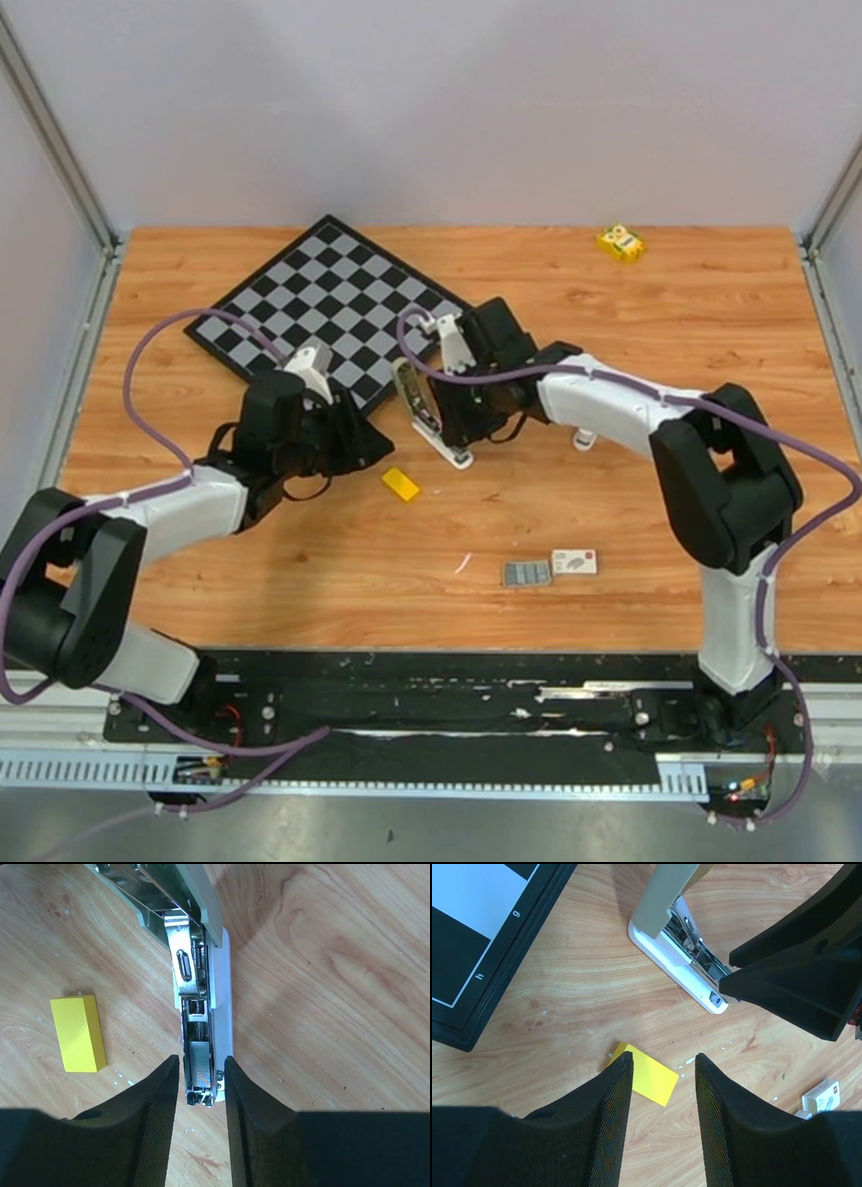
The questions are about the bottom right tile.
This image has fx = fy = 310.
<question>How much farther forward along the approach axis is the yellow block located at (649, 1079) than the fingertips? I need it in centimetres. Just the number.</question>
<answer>2.1</answer>
